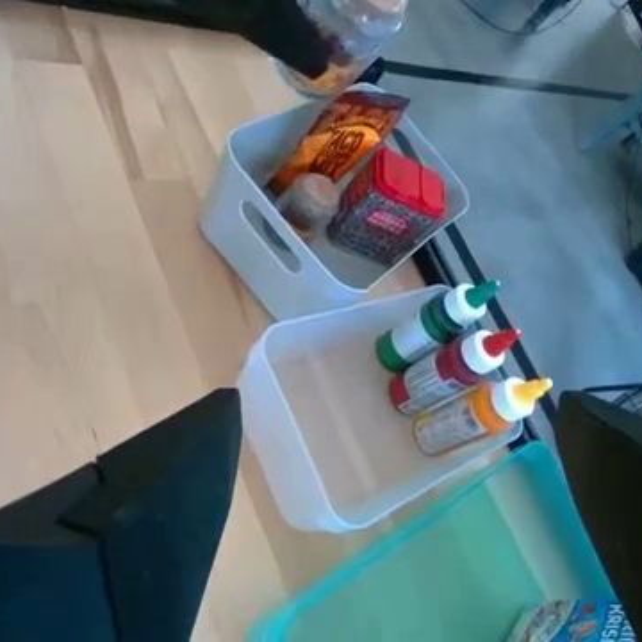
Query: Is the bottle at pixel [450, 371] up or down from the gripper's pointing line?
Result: Down
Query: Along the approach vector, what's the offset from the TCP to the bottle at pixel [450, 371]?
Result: 0.270 m
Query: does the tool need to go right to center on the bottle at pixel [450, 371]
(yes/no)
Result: Yes
